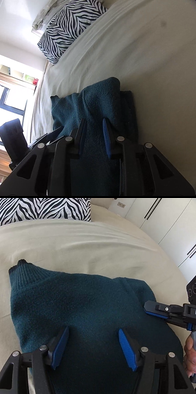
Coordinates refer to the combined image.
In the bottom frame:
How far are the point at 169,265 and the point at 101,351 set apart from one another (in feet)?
2.063

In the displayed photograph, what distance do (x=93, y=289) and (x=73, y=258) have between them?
3.61 inches

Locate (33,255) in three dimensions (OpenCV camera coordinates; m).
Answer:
(-0.124, -0.080, 0.156)

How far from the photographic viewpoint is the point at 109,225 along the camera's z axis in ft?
1.496

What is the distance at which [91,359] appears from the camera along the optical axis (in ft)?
0.296

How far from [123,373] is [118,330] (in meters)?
0.056

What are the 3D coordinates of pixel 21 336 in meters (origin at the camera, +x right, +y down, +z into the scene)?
(-0.083, 0.042, 0.079)

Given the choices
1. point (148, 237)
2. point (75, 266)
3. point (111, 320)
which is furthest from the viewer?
point (148, 237)

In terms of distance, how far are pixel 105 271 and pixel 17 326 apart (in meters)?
0.180

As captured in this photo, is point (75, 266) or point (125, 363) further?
point (75, 266)

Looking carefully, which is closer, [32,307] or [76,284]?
[32,307]

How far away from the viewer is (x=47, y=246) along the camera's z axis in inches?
7.28

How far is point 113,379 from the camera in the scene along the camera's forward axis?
0.270 ft

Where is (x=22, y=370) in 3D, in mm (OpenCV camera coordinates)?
(-57, 56, 44)

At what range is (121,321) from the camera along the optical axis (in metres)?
0.127

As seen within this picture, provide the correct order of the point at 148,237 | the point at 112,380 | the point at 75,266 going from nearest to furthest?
the point at 112,380 < the point at 75,266 < the point at 148,237

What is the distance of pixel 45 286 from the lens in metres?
0.112

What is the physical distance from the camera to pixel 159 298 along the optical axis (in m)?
0.230

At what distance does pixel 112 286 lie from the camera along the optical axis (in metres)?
0.155

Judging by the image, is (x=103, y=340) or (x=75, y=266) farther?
(x=75, y=266)

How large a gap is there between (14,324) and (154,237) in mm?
1959

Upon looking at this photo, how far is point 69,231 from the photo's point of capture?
0.263 meters

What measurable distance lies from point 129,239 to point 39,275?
1.384 ft
